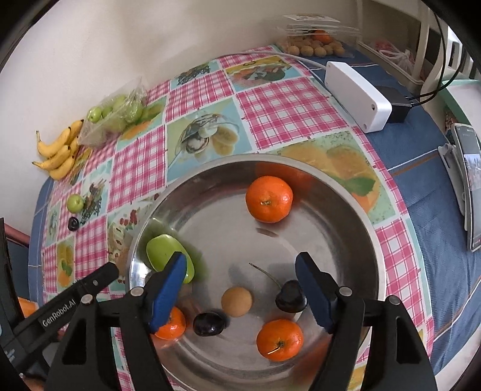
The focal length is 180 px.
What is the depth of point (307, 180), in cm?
14.8
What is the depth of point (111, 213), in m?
0.234
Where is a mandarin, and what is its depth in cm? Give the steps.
Location: (269, 199)
Edge pixels: (245, 194), (292, 204)
Size in pixels = sqrt((292 - 245)^2 + (204 - 194)^2) = 48 px
True size ≈ 4.0 cm
Depth = focal length * true size / size in pixels = 180 * 4.0 / 48 = 15.0 cm
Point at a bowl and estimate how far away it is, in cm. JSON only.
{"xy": [355, 207], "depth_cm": 12.3}
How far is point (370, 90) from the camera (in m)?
0.142
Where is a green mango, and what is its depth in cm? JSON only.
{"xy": [164, 250], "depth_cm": 15.4}
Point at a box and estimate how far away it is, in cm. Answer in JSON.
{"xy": [358, 96], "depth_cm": 15.9}
